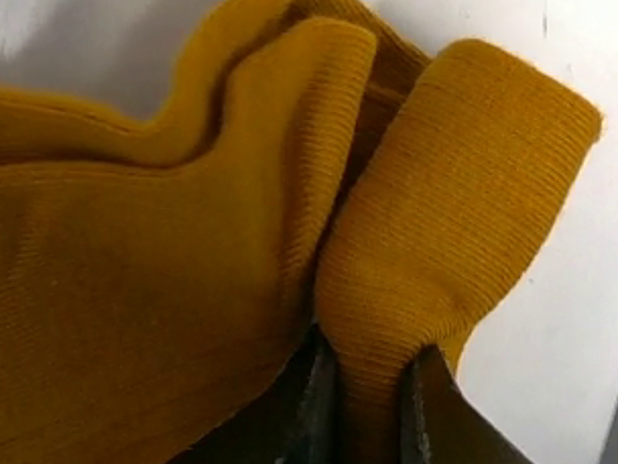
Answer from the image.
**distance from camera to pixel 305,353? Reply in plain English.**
That's 12.8 cm.

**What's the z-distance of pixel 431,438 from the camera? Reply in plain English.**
That's 9.0 cm.

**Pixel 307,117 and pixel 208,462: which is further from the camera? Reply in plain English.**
Pixel 307,117 is more distant.

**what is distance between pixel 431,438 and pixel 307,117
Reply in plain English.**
Approximately 5.7 cm.

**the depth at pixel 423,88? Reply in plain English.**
Roughly 12.6 cm from the viewpoint.

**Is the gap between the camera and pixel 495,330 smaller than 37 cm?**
yep

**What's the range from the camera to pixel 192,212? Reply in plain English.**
Looks like 12.3 cm.

